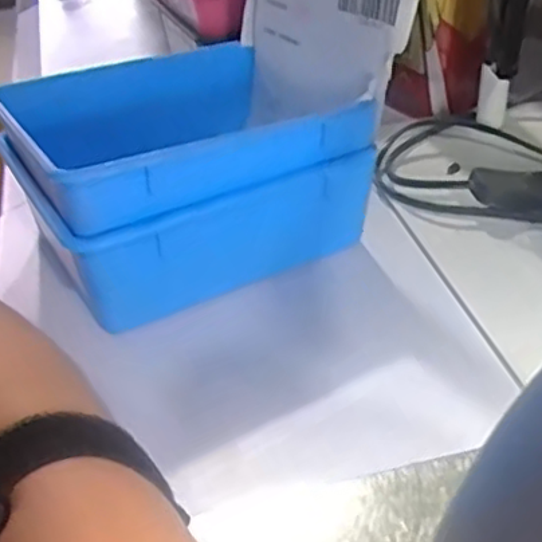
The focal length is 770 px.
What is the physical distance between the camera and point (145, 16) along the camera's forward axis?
1.034 metres

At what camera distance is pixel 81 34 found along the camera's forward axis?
1.007 meters

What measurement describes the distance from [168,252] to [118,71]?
16.9 cm

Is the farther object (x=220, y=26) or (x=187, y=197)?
(x=220, y=26)

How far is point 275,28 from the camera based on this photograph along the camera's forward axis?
48.2cm

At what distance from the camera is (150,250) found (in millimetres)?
373

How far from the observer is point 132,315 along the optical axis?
400mm

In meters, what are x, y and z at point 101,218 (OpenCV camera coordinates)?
(-0.078, -0.024, 0.356)

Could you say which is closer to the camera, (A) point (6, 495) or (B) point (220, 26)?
(A) point (6, 495)

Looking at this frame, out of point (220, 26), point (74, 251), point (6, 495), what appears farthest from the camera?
point (220, 26)

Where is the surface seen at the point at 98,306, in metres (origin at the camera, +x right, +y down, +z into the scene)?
(-0.087, 0.018, 0.389)

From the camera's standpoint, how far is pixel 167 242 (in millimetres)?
378

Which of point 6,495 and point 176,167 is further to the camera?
point 176,167

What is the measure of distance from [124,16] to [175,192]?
0.712 m

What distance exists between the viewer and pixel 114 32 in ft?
3.351

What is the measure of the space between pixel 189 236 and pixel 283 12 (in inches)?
6.94

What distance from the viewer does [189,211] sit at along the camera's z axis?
0.376 metres

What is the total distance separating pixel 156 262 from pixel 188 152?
60 millimetres

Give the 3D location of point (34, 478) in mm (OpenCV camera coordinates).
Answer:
(-62, 54, 204)

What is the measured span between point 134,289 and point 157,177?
0.214 ft

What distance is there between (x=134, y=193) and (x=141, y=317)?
0.078 m

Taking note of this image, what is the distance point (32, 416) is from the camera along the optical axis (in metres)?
0.226

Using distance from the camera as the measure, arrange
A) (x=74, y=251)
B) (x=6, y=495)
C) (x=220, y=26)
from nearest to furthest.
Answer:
(x=6, y=495) → (x=74, y=251) → (x=220, y=26)
